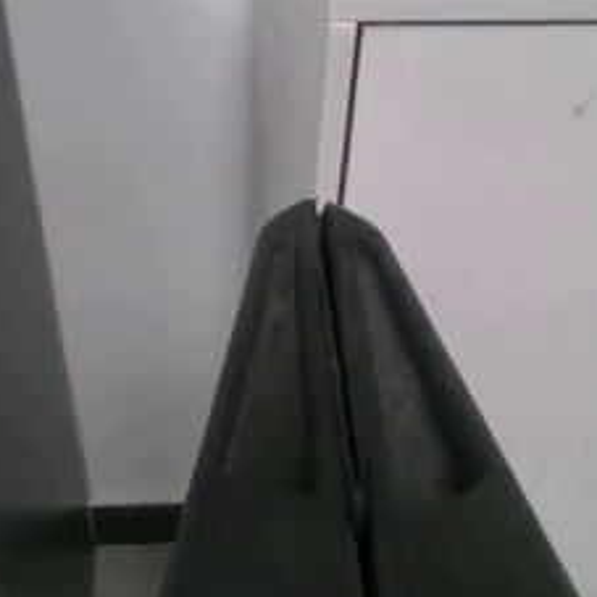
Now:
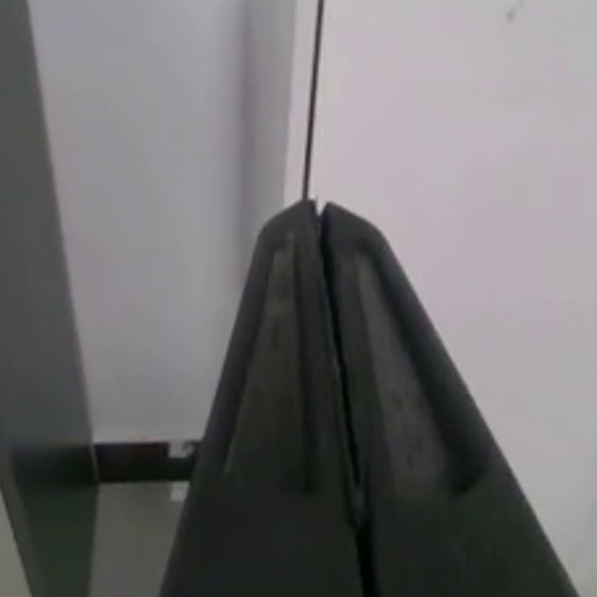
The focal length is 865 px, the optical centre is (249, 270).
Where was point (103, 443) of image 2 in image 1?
[103, 505]
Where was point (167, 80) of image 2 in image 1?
[165, 131]
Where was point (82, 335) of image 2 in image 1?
[77, 394]
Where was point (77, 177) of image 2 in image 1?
[68, 234]
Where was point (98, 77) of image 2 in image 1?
[90, 130]
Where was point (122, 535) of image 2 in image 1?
out of view
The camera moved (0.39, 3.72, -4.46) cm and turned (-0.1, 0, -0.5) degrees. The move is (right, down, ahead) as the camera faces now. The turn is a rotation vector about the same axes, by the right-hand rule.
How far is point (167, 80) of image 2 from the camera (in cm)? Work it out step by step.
In image 1: (165, 131)
Lens distortion: small
Corrected for the turn = (165, 131) rotated by (0.1, 0, 0.5) degrees = (166, 129)
Disparity in y = 129 - 80 = 49 px
Pixels from centre = 129 - 270 = -141 px
Depth = (focal length * move down - pixels from centre * move ahead) / disparity = (865 * 3.72 - (-141) * (-4.46)) / 49 = (3217.8 - 628.86) / 49 = 2588.94 / 49 = 52.8 cm
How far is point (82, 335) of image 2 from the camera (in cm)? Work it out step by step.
In image 1: (77, 394)
Lens distortion: small
Corrected for the turn = (77, 394) rotated by (0.1, 0, 0.5) degrees = (76, 391)
Disparity in y = 391 - 335 = 56 px
Pixels from centre = 391 - 270 = 121 px
Depth = (focal length * move down - pixels from centre * move ahead) / disparity = (865 * 3.72 - 121 * (-4.46)) / 56 = (3217.8 - (-539.66)) / 56 = 3757.46 / 56 = 67.1 cm
